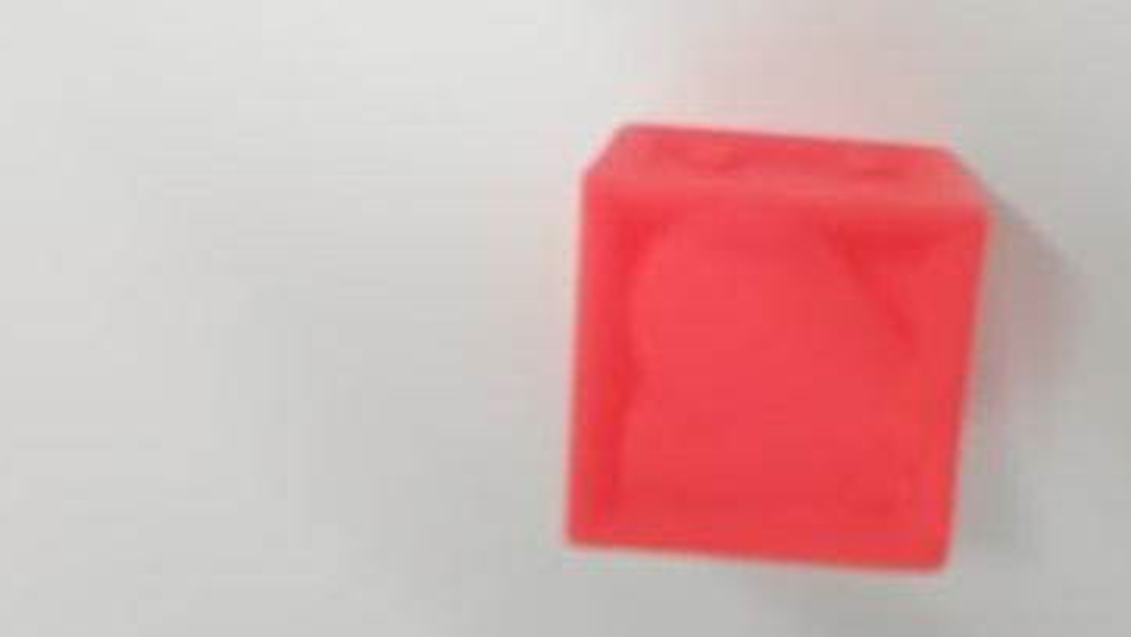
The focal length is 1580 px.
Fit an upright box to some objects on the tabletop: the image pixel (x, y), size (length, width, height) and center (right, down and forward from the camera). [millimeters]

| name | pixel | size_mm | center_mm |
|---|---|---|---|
| red cube | [773, 357] | [54, 53, 53] | [32, 1, 236] |

